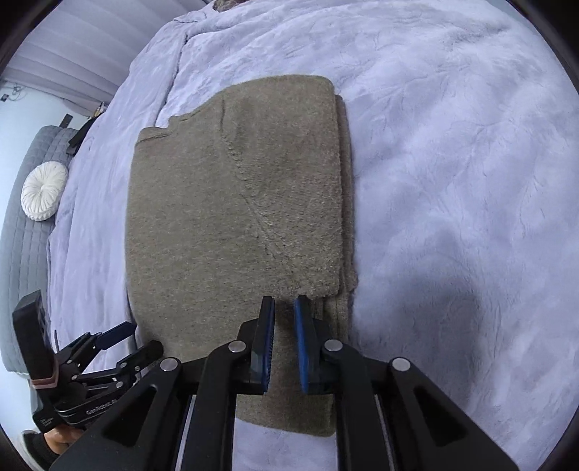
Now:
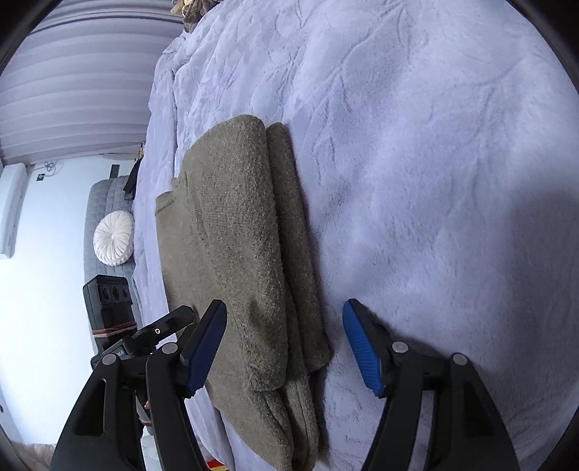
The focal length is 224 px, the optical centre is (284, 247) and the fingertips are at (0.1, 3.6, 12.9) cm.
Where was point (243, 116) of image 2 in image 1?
[324, 78]
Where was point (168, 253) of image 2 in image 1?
[150, 181]
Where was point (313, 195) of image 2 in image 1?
[362, 149]
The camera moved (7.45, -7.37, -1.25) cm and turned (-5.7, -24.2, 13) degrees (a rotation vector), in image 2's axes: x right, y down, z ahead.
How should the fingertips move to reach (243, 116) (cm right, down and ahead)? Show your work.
Match in image 1: (324, 78)
Lens distortion: significant, but it mostly cancels in the depth
With the camera's turn undone = (324, 78) rotated by (5.7, 24.2, -13) degrees = (389, -9)
Shift in x = 389 - 243 = 146 px
Pixels from centre = 389 - 284 = 105 px
Depth = (focal length * move right - pixels from centre * move ahead) / shift = (224 * 7.45 - 105 * (-1.25)) / 146 = (1668.8 - (-131.25)) / 146 = 1800.05 / 146 = 12.3 cm
Right of the camera: about -2.6 cm
Down from the camera: about -8.4 cm
From the fingertips = (right, down, depth) - fingertips = (-2.6, -8.4, 12.3) - (0.1, 3.6, 12.9) = (-2.7, -12.0, -0.6) cm
Is that point where the fingertips would close? no
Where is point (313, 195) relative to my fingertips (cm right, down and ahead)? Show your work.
Match in image 1: (362, 149)
Lens distortion: significant, but it mostly cancels in the depth
With the camera's turn undone = (362, 149) rotated by (5.7, 24.2, -13) degrees = (465, 55)
Shift in x = 465 - 313 = 152 px
Pixels from centre = 465 - 284 = 181 px
Depth = (focal length * move right - pixels from centre * move ahead) / shift = (224 * 7.45 - 181 * (-1.25)) / 152 = (1668.8 - (-226.25)) / 152 = 1895.05 / 152 = 12.5 cm
Right of the camera = (x - centre x) * depth / focal length = (313 - 284) * 12.5 / 224 = 1.6 cm
Down from the camera = (y - centre y) * depth / focal length = (195 - 247) * 12.5 / 224 = -2.9 cm
From the fingertips = (right, down, depth) - fingertips = (1.6, -2.9, 12.5) - (0.1, 3.6, 12.9) = (1.5, -6.5, -0.4) cm
Is that point where the fingertips would close? no
